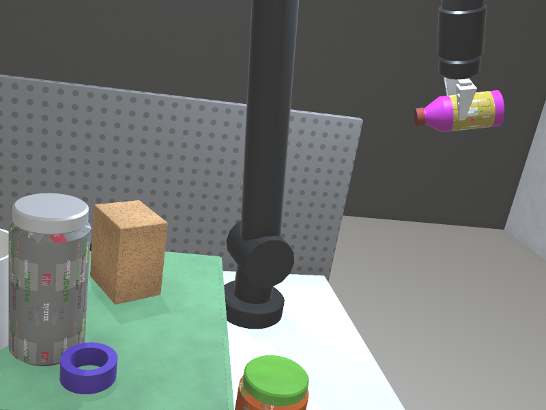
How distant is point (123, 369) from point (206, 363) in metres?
0.077

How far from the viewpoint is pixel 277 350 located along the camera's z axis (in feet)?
2.861

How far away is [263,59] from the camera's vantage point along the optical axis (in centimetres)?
78.2

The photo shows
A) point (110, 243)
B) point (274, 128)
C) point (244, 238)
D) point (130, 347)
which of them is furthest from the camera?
point (244, 238)

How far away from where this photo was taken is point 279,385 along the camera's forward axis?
0.606 meters

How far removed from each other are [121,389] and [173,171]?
550mm

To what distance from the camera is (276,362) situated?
0.644 metres

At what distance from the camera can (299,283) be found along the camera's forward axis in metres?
1.093

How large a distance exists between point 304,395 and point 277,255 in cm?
30.1

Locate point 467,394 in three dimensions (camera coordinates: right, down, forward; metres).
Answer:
(0.692, 0.672, 2.015)

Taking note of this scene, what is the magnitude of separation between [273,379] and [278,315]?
31.9 cm

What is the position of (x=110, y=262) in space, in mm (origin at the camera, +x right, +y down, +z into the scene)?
(-177, 62, 616)

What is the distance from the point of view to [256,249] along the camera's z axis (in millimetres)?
866

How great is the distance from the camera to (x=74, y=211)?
477mm

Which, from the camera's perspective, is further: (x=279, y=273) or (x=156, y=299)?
(x=279, y=273)

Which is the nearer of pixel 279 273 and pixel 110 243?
pixel 110 243

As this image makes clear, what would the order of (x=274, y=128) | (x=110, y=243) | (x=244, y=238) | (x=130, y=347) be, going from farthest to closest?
(x=244, y=238) > (x=274, y=128) > (x=110, y=243) > (x=130, y=347)

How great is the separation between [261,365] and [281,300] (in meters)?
0.315

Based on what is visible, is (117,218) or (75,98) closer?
(117,218)

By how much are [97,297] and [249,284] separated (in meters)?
0.326

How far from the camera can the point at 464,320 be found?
2525mm

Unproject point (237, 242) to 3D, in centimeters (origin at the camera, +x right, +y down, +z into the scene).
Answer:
(-5.7, 6.0, 90.9)

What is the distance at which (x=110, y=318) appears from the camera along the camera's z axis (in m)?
0.593
